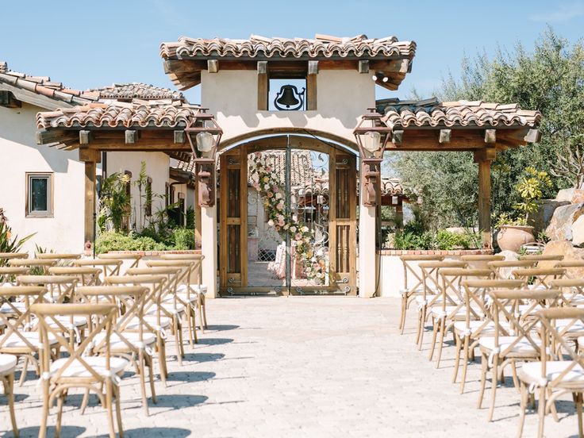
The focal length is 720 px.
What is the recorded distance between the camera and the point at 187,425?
4.89 metres

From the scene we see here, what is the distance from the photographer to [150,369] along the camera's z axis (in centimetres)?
544

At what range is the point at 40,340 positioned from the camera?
192 inches

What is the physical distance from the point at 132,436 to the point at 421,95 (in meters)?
17.4

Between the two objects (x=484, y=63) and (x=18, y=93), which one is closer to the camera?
(x=18, y=93)

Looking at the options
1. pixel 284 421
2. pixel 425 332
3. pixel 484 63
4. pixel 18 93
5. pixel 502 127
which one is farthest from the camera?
pixel 484 63

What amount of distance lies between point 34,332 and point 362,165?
7.48m

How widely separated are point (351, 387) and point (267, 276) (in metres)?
13.1

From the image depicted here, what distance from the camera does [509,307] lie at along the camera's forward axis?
810 cm

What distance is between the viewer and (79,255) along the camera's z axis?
938 cm

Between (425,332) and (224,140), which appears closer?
(425,332)

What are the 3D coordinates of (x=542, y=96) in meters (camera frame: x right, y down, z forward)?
(5.83, -2.85, 16.86)

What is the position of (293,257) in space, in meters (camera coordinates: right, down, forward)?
(0.04, 0.77, 14.57)

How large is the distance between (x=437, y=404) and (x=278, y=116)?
7957 mm

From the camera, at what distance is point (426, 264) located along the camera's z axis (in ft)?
25.5

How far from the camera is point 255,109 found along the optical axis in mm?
12656

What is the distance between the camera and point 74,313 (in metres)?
4.23

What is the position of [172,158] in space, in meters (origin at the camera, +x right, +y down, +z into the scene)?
(-3.57, -1.82, 21.69)

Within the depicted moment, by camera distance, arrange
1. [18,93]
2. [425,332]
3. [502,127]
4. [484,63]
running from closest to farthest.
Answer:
[425,332]
[502,127]
[18,93]
[484,63]

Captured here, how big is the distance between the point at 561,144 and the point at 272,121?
26.1 feet

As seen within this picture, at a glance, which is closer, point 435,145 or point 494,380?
point 494,380

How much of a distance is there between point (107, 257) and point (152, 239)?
388cm

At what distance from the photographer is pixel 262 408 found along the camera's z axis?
5352 millimetres
